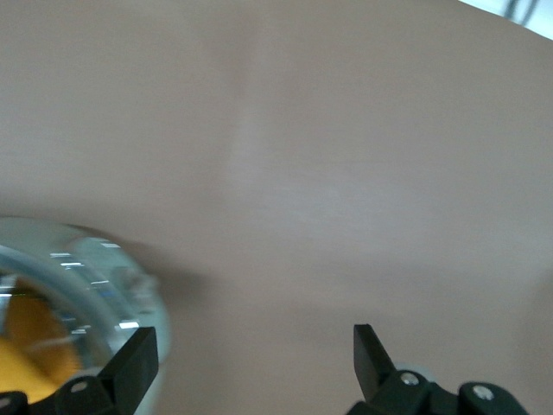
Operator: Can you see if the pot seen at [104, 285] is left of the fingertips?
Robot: yes
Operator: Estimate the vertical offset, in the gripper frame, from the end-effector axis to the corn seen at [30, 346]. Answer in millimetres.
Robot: 39 millimetres down
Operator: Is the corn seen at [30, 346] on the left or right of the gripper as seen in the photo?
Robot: left
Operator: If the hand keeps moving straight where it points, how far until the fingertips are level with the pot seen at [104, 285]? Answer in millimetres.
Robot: 76 millimetres
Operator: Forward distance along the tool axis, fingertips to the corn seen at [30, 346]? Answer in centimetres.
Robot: 5.5 centimetres
